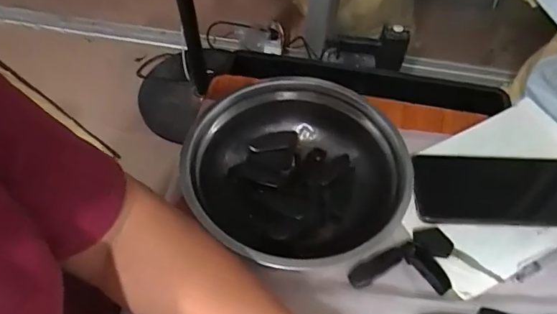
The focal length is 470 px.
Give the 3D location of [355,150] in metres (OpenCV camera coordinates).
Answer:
(0.080, -0.007, 0.485)

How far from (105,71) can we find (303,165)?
1095mm

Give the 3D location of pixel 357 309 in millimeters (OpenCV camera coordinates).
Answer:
(68, 130, 400)

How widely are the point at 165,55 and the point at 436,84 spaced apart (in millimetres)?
775

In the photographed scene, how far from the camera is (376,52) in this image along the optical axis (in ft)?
4.028

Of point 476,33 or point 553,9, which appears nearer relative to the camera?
point 553,9

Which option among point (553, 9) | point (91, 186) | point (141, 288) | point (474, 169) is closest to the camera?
point (91, 186)

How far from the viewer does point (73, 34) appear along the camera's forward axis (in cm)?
140.4

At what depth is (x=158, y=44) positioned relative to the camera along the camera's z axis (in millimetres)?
1379

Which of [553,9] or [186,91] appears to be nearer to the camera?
[553,9]

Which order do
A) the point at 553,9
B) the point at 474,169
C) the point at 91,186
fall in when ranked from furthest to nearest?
the point at 553,9
the point at 474,169
the point at 91,186

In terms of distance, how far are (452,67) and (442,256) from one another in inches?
38.71

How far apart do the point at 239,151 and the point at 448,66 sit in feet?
3.177

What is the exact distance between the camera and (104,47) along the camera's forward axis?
140.0 centimetres

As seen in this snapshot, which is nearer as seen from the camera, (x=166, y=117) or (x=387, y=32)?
(x=387, y=32)

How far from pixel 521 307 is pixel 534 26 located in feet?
3.610

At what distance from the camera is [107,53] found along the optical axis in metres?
1.404

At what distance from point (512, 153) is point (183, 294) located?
0.366m

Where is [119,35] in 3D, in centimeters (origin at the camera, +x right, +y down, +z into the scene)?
(-48.3, -36.9, 141.2)

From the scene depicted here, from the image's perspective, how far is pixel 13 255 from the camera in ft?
0.753

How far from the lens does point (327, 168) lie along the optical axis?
48.0 centimetres

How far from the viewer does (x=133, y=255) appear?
326mm

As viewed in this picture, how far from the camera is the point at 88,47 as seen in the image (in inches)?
55.16
